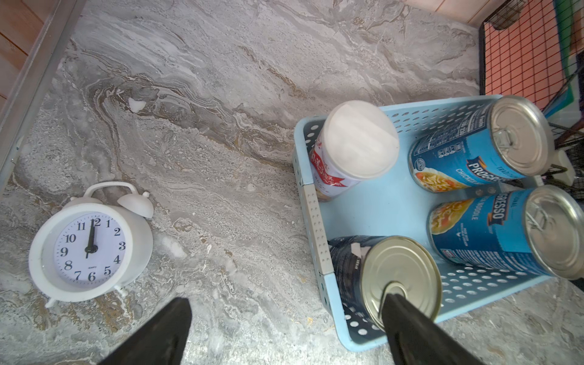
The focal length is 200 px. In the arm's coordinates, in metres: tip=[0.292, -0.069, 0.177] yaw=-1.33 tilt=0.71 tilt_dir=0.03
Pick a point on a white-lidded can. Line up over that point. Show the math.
White-lidded can: pixel (353, 148)
Going straight down, the gripper lands at: (264, 259)
Offset right in the picture ≈ 0.061 m
Offset up in the picture ≈ 0.092 m
Picture right, in the arm's axes = (cos(yaw), sin(yaw)) = (cos(-1.33), sin(-1.33)) = (0.238, -0.971)
Picture up, in the arm's axes = (-sin(yaw), cos(yaw)) = (0.971, 0.238)
Move = offset right × picture right + offset up × picture up = 0.061 × (0.238, -0.971) + 0.092 × (0.971, 0.238) = (0.104, -0.037) m
New position = tip + move = (0.292, -0.069) + (0.104, -0.037) = (0.396, -0.106) m
Length of the move = √(0.104² + (-0.037)²) = 0.110 m
Already lined up (within 0.02 m)? 0.110 ≥ 0.02, so no
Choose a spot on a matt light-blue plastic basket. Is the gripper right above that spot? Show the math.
Matt light-blue plastic basket: pixel (372, 215)
Going straight down, the gripper lands at: (264, 259)
Offset right in the picture ≈ 0.149 m
Offset up in the picture ≈ 0.053 m
Picture right, in the arm's axes = (cos(yaw), sin(yaw)) = (cos(-1.33), sin(-1.33)) = (0.238, -0.971)
Picture up, in the arm's axes = (-sin(yaw), cos(yaw)) = (0.971, 0.238)
Move = offset right × picture right + offset up × picture up = 0.149 × (0.238, -0.971) + 0.053 × (0.971, 0.238) = (0.087, -0.132) m
New position = tip + move = (0.292, -0.069) + (0.087, -0.132) = (0.379, -0.201) m
Length of the move = √(0.087² + (-0.132)²) = 0.158 m
Lined up (within 0.02 m)? 0.158 ≥ 0.02, so no
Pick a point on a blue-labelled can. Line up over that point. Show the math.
Blue-labelled can: pixel (467, 158)
Going straight down, the gripper lands at: (264, 259)
Offset right in the picture ≈ 0.220 m
Offset up in the picture ≈ 0.107 m
Picture right, in the arm's axes = (cos(yaw), sin(yaw)) = (cos(-1.33), sin(-1.33)) = (0.238, -0.971)
Picture up, in the arm's axes = (-sin(yaw), cos(yaw)) = (0.971, 0.238)
Move = offset right × picture right + offset up × picture up = 0.220 × (0.238, -0.971) + 0.107 × (0.971, 0.238) = (0.156, -0.188) m
New position = tip + move = (0.292, -0.069) + (0.156, -0.188) = (0.448, -0.257) m
Length of the move = √(0.156² + (-0.188)²) = 0.244 m
Already lined up (within 0.02 m)? 0.244 ≥ 0.02, so no
